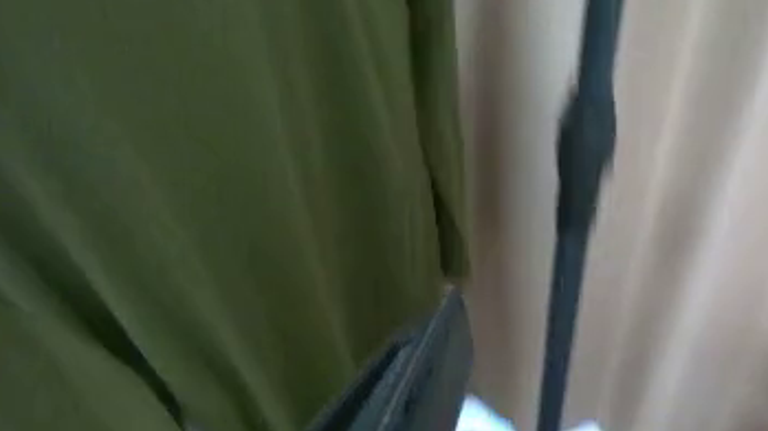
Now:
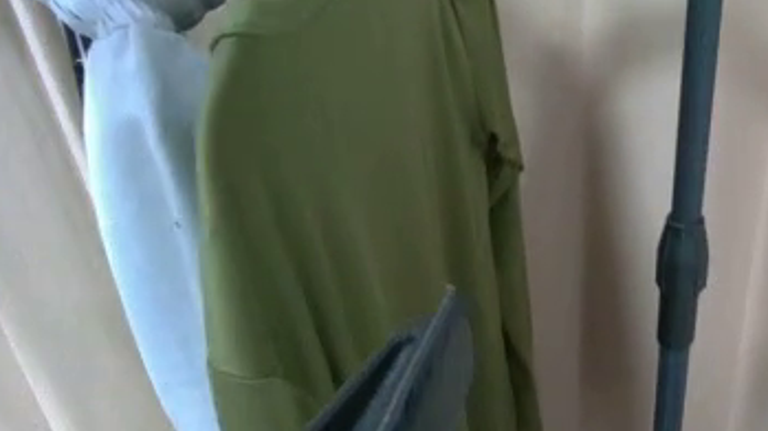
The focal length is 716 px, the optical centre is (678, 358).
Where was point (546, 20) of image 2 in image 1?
out of view
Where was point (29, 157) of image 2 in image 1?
out of view
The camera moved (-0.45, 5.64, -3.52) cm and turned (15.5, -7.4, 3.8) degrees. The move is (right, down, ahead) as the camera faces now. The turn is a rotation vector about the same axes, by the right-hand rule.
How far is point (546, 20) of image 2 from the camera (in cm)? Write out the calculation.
Match in image 1: out of view, so can't triangulate
Estimated depth ≈ 58.5 cm
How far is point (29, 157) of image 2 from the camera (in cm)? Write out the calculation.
Match in image 1: out of view, so can't triangulate
Estimated depth ≈ 67.5 cm
